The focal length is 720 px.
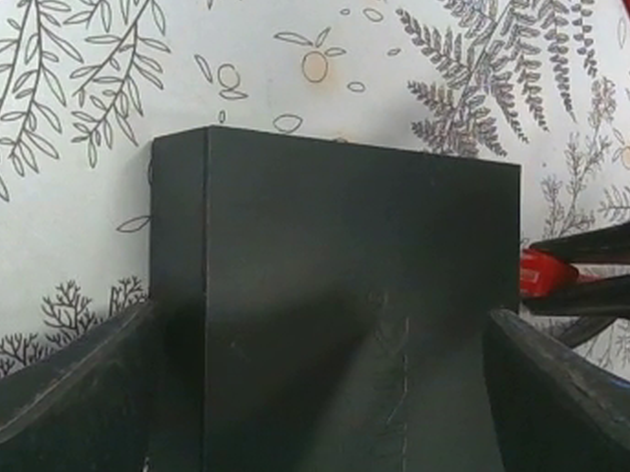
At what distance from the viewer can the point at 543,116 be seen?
0.248 meters

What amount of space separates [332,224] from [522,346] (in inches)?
2.14

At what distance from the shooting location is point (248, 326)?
14.4 cm

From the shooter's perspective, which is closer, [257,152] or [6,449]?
[6,449]

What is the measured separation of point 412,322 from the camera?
0.173 m

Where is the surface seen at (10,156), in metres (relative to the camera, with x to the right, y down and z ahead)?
(-0.060, -0.016, 0.141)

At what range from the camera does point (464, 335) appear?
0.604 ft

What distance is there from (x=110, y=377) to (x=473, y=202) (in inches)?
4.28

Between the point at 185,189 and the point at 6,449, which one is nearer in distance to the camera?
the point at 6,449

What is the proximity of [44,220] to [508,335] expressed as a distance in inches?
3.65

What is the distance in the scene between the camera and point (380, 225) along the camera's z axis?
166 millimetres

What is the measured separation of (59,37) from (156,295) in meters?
0.057

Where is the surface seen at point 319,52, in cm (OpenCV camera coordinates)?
(0.1, -4.8, 18.8)

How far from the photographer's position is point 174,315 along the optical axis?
0.485ft

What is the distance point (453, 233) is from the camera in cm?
18.2

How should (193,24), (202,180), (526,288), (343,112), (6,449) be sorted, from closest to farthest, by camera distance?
(6,449) → (202,180) → (193,24) → (343,112) → (526,288)

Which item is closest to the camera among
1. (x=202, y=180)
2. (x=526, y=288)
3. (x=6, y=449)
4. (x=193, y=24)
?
(x=6, y=449)

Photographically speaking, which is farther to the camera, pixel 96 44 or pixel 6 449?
pixel 96 44

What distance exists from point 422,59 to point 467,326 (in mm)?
80

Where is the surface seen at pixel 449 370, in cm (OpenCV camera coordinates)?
(3.4, 3.4, 18.1)

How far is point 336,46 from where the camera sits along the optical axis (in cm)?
19.1

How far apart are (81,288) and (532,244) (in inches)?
5.67

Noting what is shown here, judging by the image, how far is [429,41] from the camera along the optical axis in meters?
0.213
